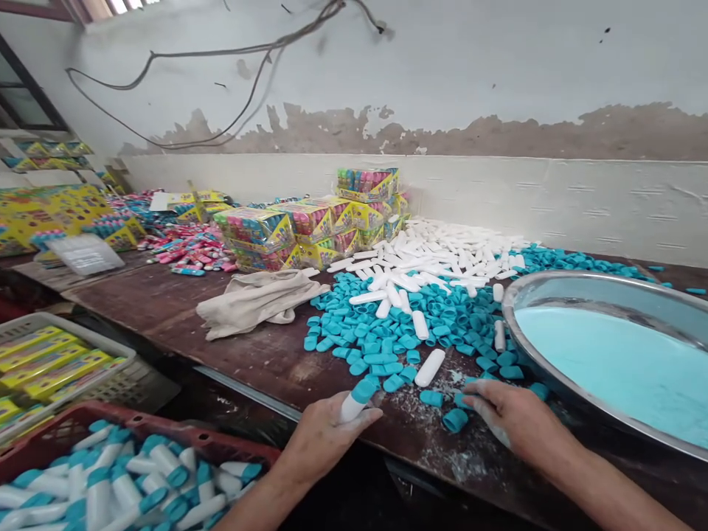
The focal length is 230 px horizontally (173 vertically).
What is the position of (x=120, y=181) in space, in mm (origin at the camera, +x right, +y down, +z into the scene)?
(-1726, -832, 1942)

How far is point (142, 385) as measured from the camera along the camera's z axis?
0.854 m

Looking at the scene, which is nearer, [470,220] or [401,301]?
[401,301]

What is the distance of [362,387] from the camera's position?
10.46 inches

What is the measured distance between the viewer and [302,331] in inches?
18.80

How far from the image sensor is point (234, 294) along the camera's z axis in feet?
1.686

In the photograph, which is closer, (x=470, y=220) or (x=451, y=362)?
(x=451, y=362)

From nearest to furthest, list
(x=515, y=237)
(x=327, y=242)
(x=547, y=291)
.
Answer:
(x=547, y=291) → (x=327, y=242) → (x=515, y=237)

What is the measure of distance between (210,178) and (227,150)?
31.3 centimetres

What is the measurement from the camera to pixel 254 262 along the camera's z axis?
69.3 centimetres

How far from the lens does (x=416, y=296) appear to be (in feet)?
1.676

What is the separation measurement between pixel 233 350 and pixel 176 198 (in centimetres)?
140.2

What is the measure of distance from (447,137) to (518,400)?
0.939 meters

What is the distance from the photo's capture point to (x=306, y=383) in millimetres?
369

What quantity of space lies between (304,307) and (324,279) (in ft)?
0.491

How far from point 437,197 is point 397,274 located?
54.1 centimetres

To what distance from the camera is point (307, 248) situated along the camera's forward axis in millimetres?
682

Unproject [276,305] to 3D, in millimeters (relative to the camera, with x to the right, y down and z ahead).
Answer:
(-163, 113, 517)

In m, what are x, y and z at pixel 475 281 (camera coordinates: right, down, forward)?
(0.319, 0.056, 0.574)

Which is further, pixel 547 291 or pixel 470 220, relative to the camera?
pixel 470 220

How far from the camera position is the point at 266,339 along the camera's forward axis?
0.466 m

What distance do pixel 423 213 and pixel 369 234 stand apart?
0.329m

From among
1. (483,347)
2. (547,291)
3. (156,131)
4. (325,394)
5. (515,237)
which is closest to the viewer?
(325,394)
